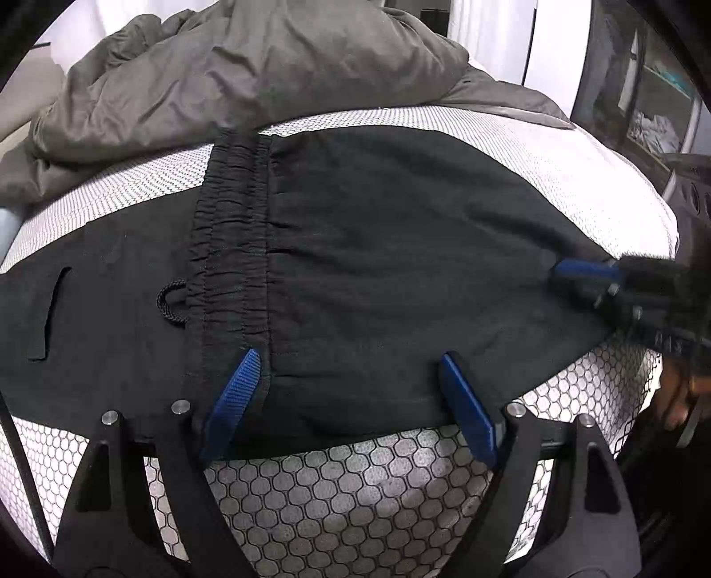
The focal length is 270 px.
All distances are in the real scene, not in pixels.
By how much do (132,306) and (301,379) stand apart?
127mm

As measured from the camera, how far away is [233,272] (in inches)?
5.93

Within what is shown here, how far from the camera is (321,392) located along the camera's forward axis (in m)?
0.118

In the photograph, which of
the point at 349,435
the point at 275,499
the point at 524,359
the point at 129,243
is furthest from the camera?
the point at 129,243

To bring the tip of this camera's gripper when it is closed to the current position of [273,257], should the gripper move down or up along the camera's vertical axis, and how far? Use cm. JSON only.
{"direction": "up", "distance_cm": 5.2}

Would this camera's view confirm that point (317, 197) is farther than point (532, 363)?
Yes

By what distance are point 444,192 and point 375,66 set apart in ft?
1.259

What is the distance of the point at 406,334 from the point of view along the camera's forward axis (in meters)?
0.139

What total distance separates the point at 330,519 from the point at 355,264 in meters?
0.134

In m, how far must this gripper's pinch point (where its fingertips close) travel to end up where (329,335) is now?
0.015

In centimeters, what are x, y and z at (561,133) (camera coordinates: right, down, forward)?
(60.9, -43.8, 51.8)

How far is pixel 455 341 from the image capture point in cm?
13.8

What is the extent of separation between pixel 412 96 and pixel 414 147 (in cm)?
39.0

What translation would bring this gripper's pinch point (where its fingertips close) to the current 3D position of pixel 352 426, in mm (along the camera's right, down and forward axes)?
(1, 27, -21)

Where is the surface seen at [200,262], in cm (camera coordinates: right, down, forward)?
(-9.2, -1.4, 15.0)

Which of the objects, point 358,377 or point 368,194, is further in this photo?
point 368,194

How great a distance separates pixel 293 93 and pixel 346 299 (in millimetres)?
424

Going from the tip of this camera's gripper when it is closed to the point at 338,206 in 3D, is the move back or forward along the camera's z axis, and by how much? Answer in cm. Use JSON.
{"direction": "forward", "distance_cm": 6.2}

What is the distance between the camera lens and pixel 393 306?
147mm

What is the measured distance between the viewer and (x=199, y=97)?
0.330m

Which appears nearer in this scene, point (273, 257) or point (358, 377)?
point (358, 377)

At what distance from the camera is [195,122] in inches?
13.51

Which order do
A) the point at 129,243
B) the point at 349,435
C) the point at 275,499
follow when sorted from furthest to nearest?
the point at 129,243
the point at 349,435
the point at 275,499

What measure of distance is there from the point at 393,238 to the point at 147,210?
223mm

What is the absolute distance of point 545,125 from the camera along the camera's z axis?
1.732ft

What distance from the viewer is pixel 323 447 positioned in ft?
0.358

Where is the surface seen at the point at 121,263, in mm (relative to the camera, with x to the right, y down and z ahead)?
(-177, -17, 157)
